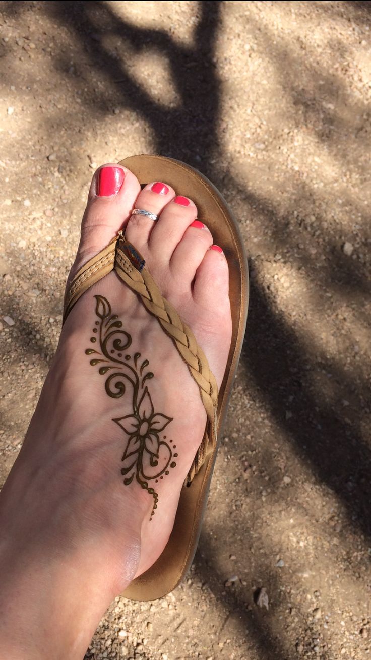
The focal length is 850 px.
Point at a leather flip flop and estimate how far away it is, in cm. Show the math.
Location: (186, 346)
Endpoints: (176, 162), (183, 578)
Span in the image = sqrt((183 - 176)^2 + (578 - 162)^2) = 416 px
Physical span: about 23.9 cm
Depth = focal length * physical span / span in the image = 850 * 23.9 / 416 = 48.8 cm
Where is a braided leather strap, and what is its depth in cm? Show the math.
Location: (164, 317)
Endpoints: (105, 248), (215, 440)
Span in the image = sqrt((215 - 105)^2 + (440 - 248)^2) = 221 px
Physical span: about 12.6 cm
Depth = focal length * physical span / span in the image = 850 * 12.6 / 221 = 48.5 cm
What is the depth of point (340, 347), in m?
0.542
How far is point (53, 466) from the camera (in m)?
0.429
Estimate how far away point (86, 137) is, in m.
0.588
